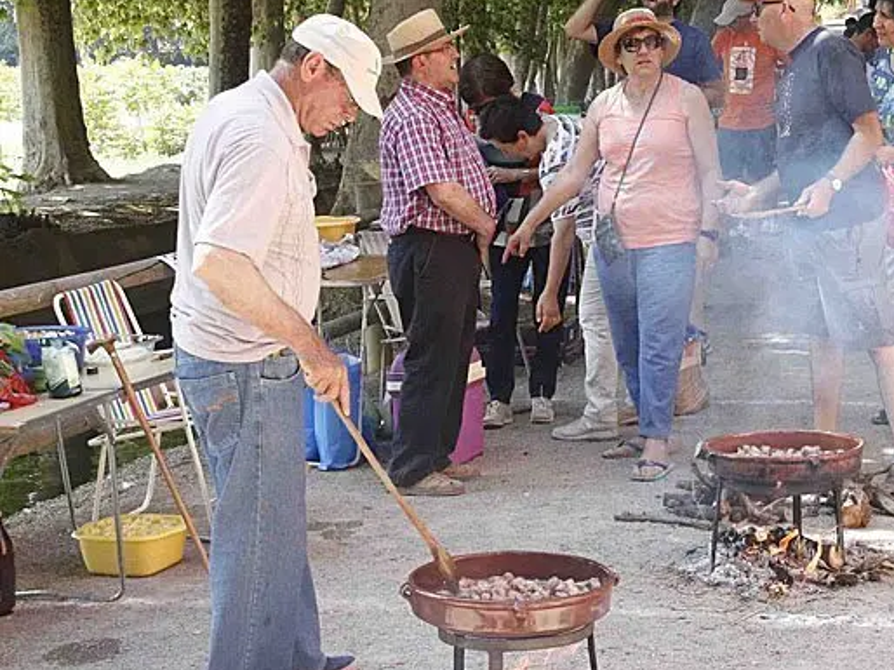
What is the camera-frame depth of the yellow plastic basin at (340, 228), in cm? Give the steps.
Opposite edges: (315, 220), (360, 219)
True size across the line of sight ≈ 22.8 cm
Size in pixels = sqrt((360 - 315)^2 + (220 - 219)^2) = 45 px
Focal length ≈ 1810 px
Distance from the camera = focal length * true size / size in pixels = 1810 * 22.8 / 45 = 917.1 cm
